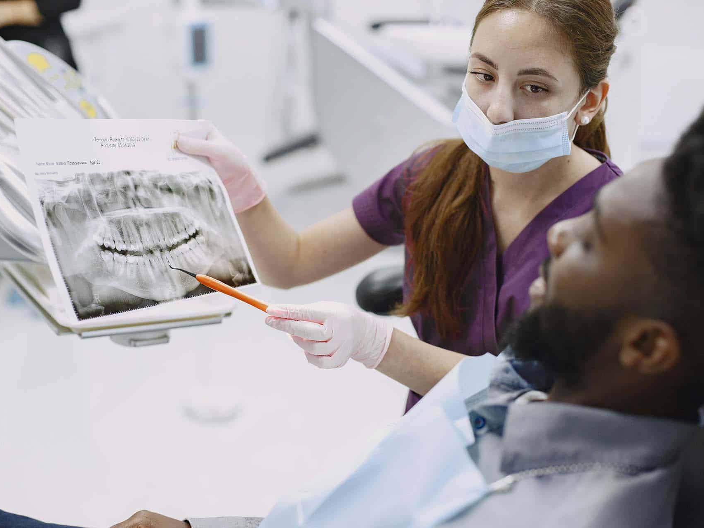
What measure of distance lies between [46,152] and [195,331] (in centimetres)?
159

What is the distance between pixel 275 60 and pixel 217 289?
3.61m

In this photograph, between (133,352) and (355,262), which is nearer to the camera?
(355,262)

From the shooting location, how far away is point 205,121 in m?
1.19

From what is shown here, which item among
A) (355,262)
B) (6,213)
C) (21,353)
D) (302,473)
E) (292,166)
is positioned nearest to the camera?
(6,213)

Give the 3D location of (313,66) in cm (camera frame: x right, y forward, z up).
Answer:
(-18, 322, 91)

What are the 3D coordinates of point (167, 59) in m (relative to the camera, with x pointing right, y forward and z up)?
(-1.08, 4.09, 1.20)

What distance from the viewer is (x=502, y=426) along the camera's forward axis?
2.89 ft

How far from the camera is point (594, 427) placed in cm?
74

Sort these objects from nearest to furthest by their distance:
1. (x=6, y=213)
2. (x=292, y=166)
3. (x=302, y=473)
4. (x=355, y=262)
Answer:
(x=6, y=213)
(x=355, y=262)
(x=302, y=473)
(x=292, y=166)

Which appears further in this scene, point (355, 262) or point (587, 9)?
point (355, 262)

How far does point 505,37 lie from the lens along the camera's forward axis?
1088mm

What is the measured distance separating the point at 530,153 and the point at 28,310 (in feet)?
6.86

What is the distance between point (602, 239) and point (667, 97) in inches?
131

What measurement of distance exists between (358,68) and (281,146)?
122 centimetres

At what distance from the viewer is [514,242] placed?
1196mm

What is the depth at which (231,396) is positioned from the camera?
2.18m

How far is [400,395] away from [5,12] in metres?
1.79

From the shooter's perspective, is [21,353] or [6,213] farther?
[21,353]

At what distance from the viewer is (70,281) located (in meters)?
0.95

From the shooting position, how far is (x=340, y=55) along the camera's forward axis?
115 inches

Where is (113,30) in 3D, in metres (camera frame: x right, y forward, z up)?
(-1.30, 3.79, 1.27)

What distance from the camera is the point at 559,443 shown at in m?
0.76
